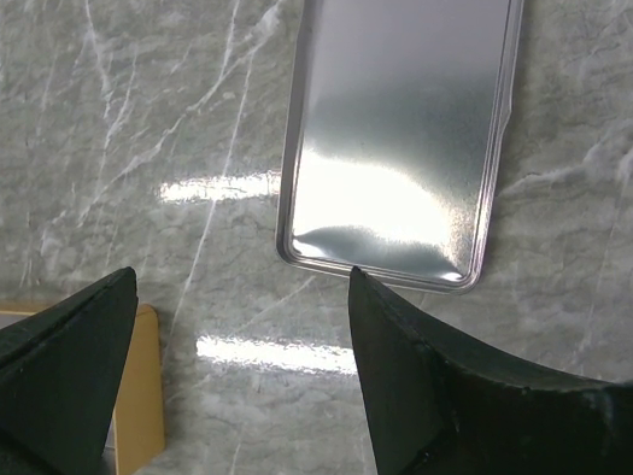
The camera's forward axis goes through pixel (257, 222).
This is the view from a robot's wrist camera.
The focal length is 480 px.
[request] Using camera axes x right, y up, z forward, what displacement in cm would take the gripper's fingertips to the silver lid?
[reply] (9.1, 8.0, 12.4)
